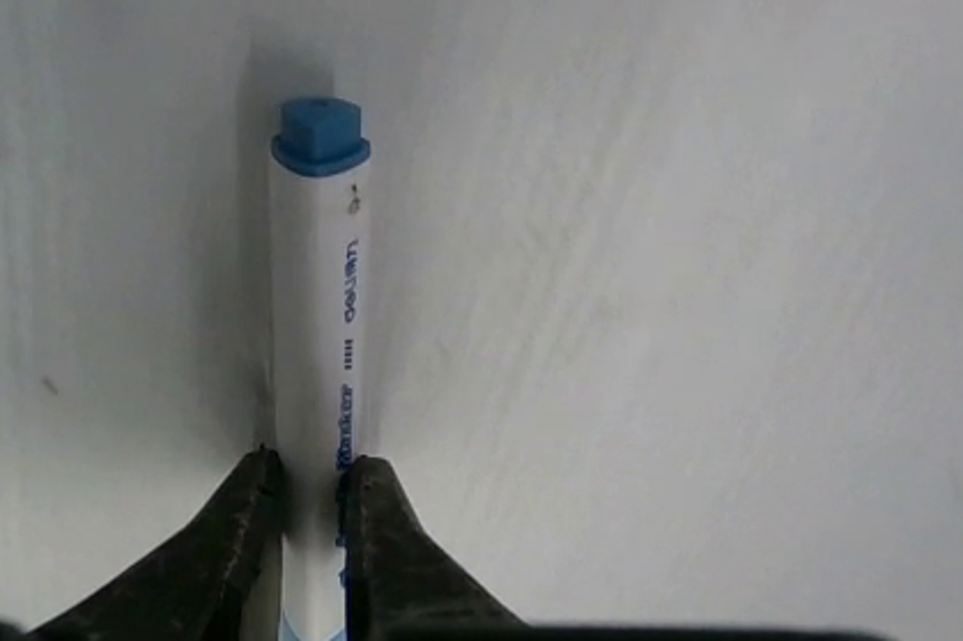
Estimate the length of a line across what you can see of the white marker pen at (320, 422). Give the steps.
True size ≈ 1.2 cm
Opposite edges: (277, 421), (357, 423)
Size in the image = √((357 - 277)² + (423 - 421)²) = 80 px
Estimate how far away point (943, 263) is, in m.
0.150
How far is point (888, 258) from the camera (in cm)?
14.8
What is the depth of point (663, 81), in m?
0.124
